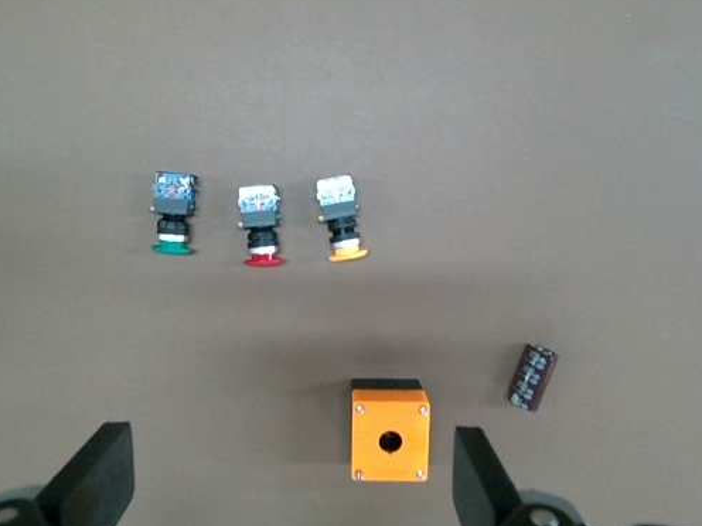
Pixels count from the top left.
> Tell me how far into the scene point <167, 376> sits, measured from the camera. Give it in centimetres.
In this image, the depth of point <167, 376> is roughly 57.1 centimetres.
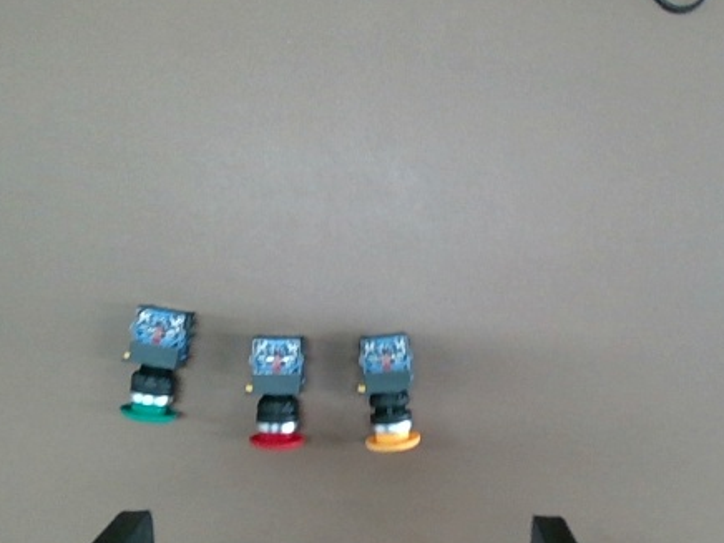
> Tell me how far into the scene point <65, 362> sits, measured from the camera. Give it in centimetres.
In this image, the depth of point <65, 362> is roughly 47.0 centimetres.
